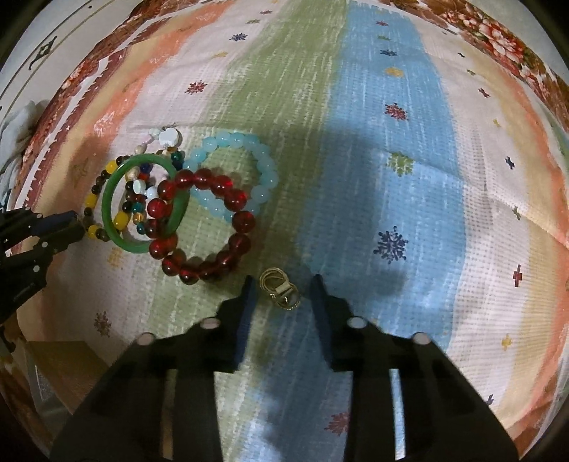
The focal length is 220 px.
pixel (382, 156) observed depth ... 13.8cm
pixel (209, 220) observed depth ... 13.7cm
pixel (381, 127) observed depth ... 14.5cm
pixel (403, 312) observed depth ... 11.2cm
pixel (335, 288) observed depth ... 12.1cm
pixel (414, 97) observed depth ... 15.1cm
